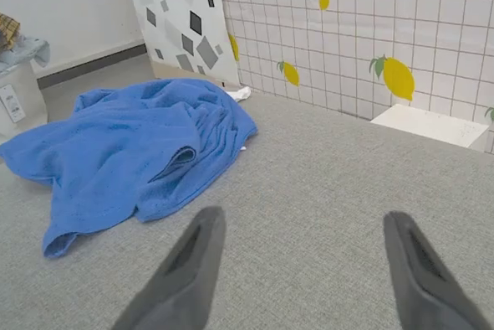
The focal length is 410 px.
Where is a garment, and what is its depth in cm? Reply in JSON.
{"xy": [130, 151], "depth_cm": 34.9}
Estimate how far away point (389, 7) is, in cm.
87.7
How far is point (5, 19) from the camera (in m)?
1.23
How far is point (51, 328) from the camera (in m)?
0.24
